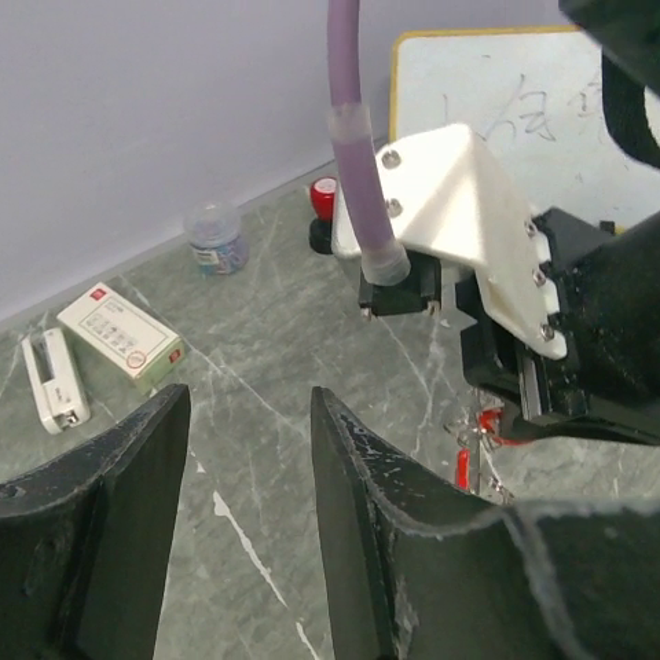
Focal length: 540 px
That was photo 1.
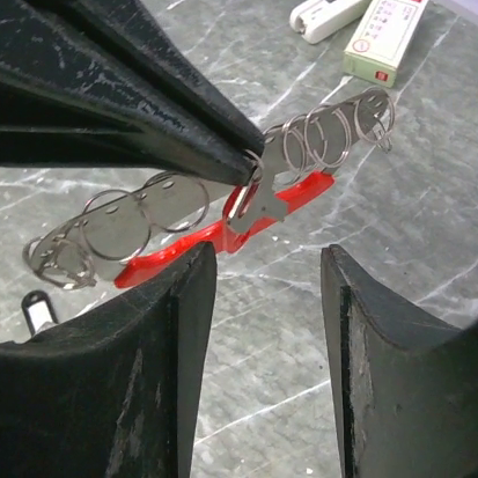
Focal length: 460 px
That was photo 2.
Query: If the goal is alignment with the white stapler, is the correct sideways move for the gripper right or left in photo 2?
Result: Right.
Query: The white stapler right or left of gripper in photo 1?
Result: Left.
